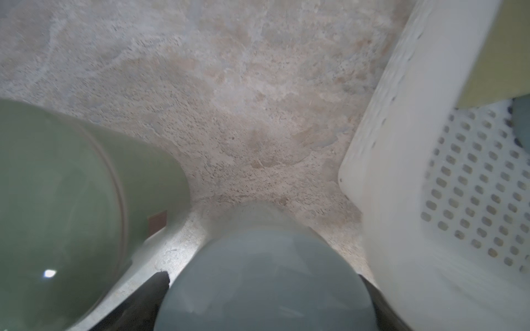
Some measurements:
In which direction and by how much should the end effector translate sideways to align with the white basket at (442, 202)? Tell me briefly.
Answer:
Maybe 14.9 cm to the right.
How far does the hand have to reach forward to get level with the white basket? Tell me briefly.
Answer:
Approximately 6.3 cm.
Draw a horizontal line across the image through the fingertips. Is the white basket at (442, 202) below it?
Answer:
No.
